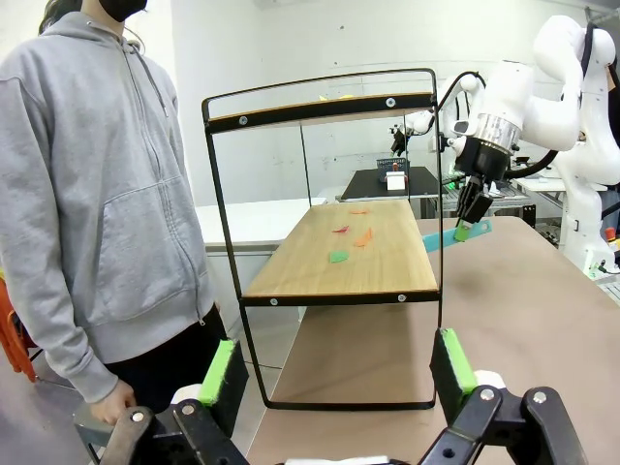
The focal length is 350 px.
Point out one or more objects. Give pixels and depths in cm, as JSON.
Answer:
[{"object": "shelf", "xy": [339, 252], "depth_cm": 43.9}, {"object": "person", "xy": [108, 194], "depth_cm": 44.3}]

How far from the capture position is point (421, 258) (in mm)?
390

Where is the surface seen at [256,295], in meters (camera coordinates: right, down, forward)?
(-0.062, 0.047, 0.351)

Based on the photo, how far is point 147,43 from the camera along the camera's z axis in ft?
4.562

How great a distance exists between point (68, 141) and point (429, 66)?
130.00 inches

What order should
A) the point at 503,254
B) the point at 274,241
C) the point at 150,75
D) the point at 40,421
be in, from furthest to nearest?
the point at 40,421 > the point at 274,241 > the point at 503,254 > the point at 150,75

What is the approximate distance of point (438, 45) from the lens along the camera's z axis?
9.209ft

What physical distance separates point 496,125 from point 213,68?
2123 mm

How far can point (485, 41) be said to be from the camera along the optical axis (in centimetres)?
271.1

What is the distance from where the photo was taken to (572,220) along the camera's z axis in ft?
2.654

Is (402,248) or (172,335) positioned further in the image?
(172,335)

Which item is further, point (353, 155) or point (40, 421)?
point (353, 155)

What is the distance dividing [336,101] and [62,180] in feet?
1.228

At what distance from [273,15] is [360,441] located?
361.3cm

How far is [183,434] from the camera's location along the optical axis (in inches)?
3.45

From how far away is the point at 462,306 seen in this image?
569mm

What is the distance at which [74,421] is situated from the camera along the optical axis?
0.822 m

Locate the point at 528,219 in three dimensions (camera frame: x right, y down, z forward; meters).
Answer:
(1.238, -0.181, 1.791)
